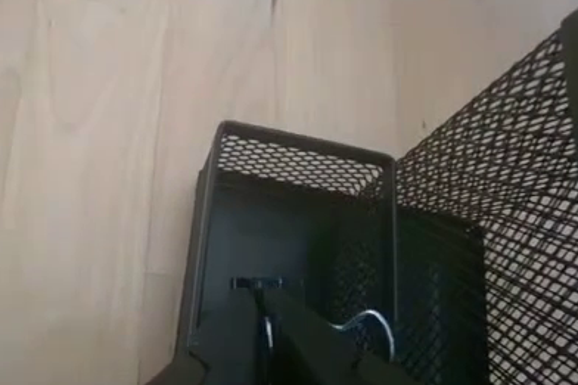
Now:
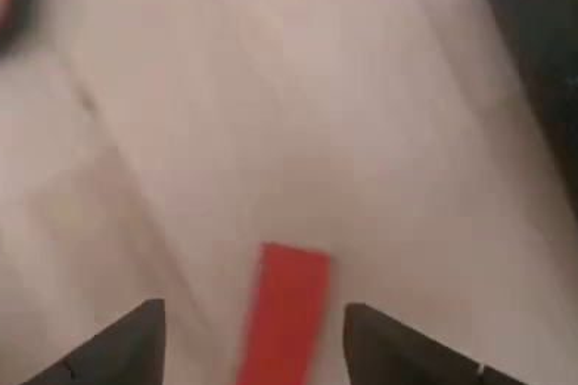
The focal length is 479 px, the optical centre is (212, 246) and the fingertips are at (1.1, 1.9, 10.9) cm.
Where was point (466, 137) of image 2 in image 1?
[126, 288]
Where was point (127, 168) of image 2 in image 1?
out of view
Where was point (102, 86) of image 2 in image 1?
out of view
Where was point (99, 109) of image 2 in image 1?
out of view
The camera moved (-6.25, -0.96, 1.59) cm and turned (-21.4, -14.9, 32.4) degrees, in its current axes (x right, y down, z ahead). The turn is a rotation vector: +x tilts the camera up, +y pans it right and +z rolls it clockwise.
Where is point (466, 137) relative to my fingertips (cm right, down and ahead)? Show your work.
Same point in image 1: (126, 288)
Lens distortion: small
With the camera's turn undone = (126, 288) rotated by (21.4, 14.9, -32.4) degrees = (231, 120)
Shift in x = 231 - 466 = -235 px
Pixels from centre = 231 - 212 = 19 px
Depth = (focal length · move right - pixels from centre · move ahead) / shift = (479 · (-6.25) - 19 · 1.59) / (-235) = (-2993.75 - 30.21) / (-235) = -3023.96 / (-235) = 12.9 cm
Right of the camera = (x - centre x) · depth / focal length = (466 - 212) · 12.9 / 479 = 6.8 cm
Down from the camera = (y - centre y) · depth / focal length = (137 - 246) · 12.9 / 479 = -2.9 cm
Offset = (right, down, depth) - fingertips = (6.8, -2.9, 12.9) - (1.1, 1.9, 10.9) = (5.7, -4.8, 2.0) cm
Between the fingers? no
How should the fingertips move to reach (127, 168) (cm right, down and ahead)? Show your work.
Same point in image 1: out of view, so can't triangulate
Estimated depth ≈ 14.0 cm
Right of the camera = (x - centre x) · depth / focal length = (127 - 212) · 14.0 / 479 = -2.5 cm
Down from the camera = (y - centre y) · depth / focal length = (168 - 246) · 14.0 / 479 = -2.3 cm
Offset = (right, down, depth) - fingertips = (-2.5, -2.3, 14.0) - (1.1, 1.9, 10.9) = (-3.6, -4.2, 3.1) cm
Between the fingers? no
